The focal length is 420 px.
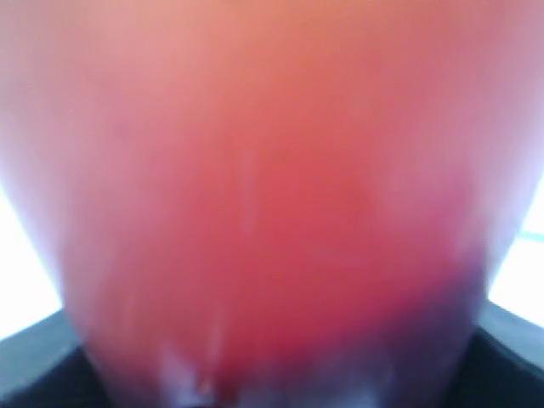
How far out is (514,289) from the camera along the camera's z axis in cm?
26.2

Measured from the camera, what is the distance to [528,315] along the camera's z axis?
252 mm

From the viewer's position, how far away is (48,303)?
0.367 m
